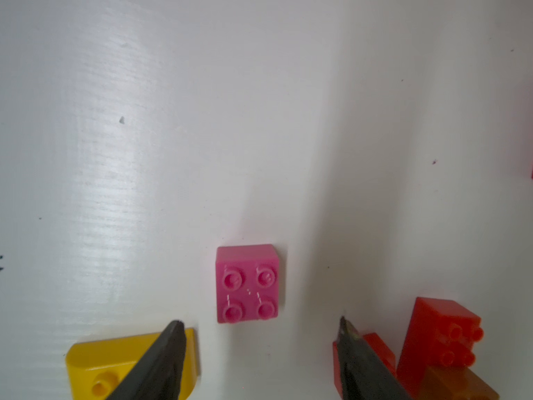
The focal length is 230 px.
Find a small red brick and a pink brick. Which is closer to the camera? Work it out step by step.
Small red brick: at (442, 336), depth ≈ 14.0 cm
Pink brick: at (247, 284), depth ≈ 11.2 cm
Depths: 11.2 < 14.0
Closer: pink brick
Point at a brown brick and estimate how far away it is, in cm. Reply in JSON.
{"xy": [456, 393], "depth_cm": 12.7}
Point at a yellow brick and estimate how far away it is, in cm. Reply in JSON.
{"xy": [94, 368], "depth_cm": 11.0}
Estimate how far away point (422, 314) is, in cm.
15.0
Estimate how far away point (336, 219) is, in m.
0.139
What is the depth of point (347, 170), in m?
0.135
